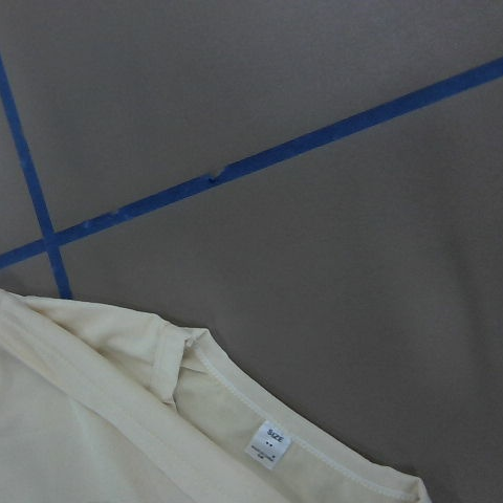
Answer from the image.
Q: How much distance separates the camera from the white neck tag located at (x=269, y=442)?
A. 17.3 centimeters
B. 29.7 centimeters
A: B
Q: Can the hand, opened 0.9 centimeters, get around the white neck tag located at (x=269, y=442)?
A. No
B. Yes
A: A
